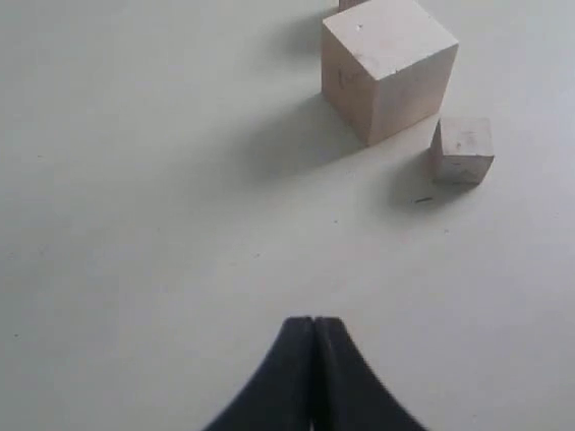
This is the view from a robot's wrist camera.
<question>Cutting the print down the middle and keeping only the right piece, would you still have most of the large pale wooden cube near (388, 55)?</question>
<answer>Yes</answer>
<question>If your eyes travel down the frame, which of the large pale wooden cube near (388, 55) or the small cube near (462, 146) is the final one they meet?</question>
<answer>The small cube</answer>
